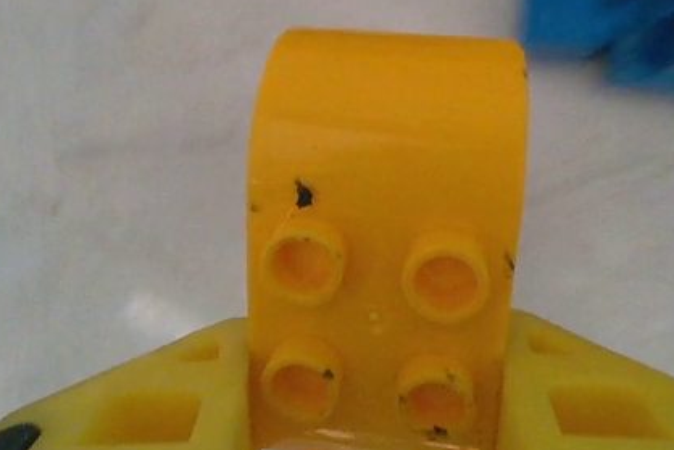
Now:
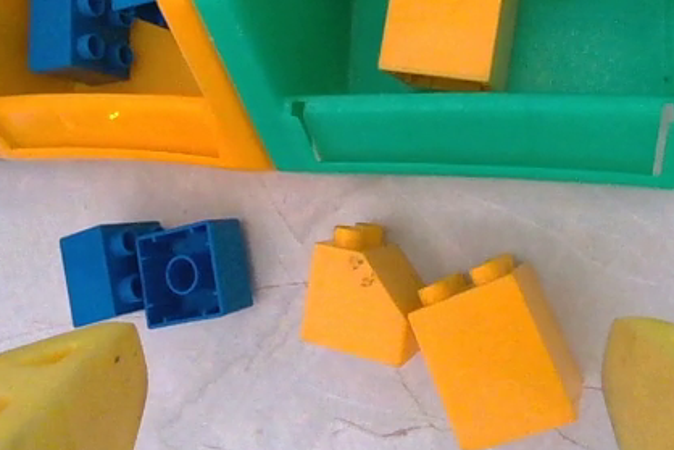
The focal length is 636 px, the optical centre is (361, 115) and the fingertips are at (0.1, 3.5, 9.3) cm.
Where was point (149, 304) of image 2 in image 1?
[631, 52]
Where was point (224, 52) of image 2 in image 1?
out of view
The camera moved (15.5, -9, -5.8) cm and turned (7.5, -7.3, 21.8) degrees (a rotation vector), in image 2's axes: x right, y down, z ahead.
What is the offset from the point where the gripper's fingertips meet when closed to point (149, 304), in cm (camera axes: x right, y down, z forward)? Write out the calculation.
Match in image 1: (631, 52)
Lens distortion: small
Without the rotation = (631, 52) rotated by (-7.5, 7.3, -21.8) degrees = (696, 16)
Shift in x = 696 - 149 = 547 px
Pixels from centre = 696 - 361 = 335 px
Depth = (focal length * move right - pixels from centre * move ahead) / shift = (636 * 15.5 - 335 * (-5.8)) / 547 = (9858 - (-1943)) / 547 = 11801 / 547 = 21.6 cm
Right of the camera = (x - centre x) * depth / focal length = (149 - 361) * 21.6 / 636 = -7.2 cm
Down from the camera = (y - centre y) * depth / focal length = (304 - 115) * 21.6 / 636 = 6.4 cm
Offset = (right, down, depth) - fingertips = (-7.2, 6.4, 21.6) - (0.1, 3.5, 9.3) = (-7.3, 2.9, 12.3) cm
Between the fingers? no
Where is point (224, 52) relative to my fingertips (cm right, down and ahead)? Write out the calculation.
Match in image 1: out of view, so can't triangulate
Estimated depth ≈ 15.9 cm
Right of the camera = (x - centre x) * depth / focal length = (224 - 361) * 15.9 / 636 = -3.4 cm
Down from the camera = (y - centre y) * depth / focal length = (52 - 115) * 15.9 / 636 = -1.6 cm
Offset = (right, down, depth) - fingertips = (-3.4, -1.6, 15.9) - (0.1, 3.5, 9.3) = (-3.5, -5.1, 6.6) cm
Between the fingers? no
